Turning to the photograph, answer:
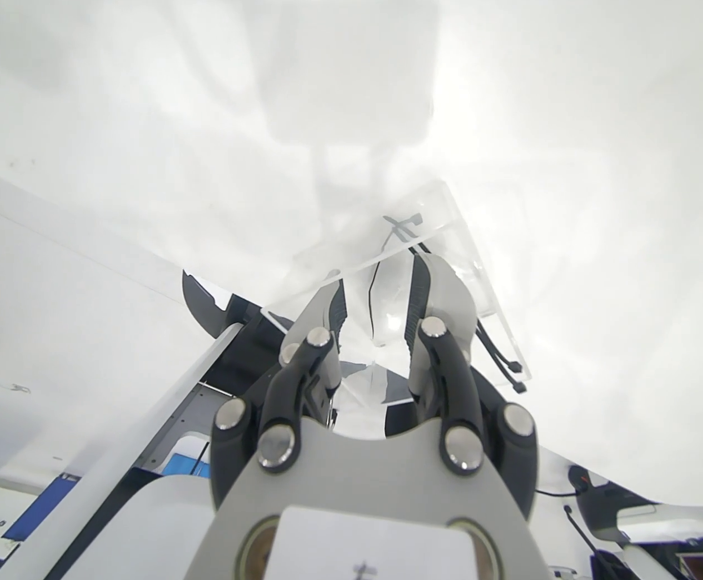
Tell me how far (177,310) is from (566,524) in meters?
3.406

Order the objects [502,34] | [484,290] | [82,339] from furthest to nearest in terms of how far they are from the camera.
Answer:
[82,339]
[484,290]
[502,34]

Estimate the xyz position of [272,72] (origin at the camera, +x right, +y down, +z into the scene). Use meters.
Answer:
(-0.030, -0.084, 0.092)

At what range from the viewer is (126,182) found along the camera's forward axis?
0.136 m

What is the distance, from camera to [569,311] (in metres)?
0.137

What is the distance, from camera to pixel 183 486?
10.34 inches

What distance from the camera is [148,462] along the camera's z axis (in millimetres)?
345

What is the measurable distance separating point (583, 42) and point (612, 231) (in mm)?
80

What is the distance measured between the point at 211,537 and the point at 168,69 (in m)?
0.150

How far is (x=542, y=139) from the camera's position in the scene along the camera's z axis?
87 mm

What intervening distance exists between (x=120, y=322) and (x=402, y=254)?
1.801 meters

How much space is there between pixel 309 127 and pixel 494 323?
15.2cm

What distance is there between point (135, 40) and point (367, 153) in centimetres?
9.7

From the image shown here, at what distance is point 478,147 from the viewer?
3.67 inches

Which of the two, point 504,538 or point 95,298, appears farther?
point 95,298

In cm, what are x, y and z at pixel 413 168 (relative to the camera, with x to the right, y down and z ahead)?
(2.8, -5.4, 10.4)

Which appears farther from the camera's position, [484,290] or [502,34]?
[484,290]

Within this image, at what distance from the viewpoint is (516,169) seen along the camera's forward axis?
0.095 meters

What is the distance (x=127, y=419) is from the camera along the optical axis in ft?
7.002

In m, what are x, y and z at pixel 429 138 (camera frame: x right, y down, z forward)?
(0.033, -0.063, 0.095)

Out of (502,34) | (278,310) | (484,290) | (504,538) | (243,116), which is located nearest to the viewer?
(504,538)

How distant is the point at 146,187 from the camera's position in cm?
13.5

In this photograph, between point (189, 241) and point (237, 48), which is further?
point (189, 241)
